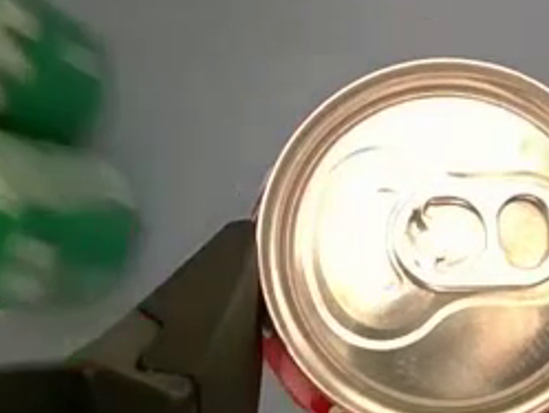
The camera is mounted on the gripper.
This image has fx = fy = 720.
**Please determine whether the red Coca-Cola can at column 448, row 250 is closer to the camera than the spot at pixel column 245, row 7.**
yes

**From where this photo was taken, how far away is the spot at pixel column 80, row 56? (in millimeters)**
The spot at pixel column 80, row 56 sits about 301 millimeters away.

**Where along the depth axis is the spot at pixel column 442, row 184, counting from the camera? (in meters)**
Estimated at 0.091 meters.

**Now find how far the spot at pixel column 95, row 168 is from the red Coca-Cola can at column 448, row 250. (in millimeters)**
I'd say 227 millimeters.

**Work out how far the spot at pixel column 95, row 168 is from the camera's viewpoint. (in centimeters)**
Somewhere near 29.8 centimeters.

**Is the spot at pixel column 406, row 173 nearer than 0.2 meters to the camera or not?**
yes

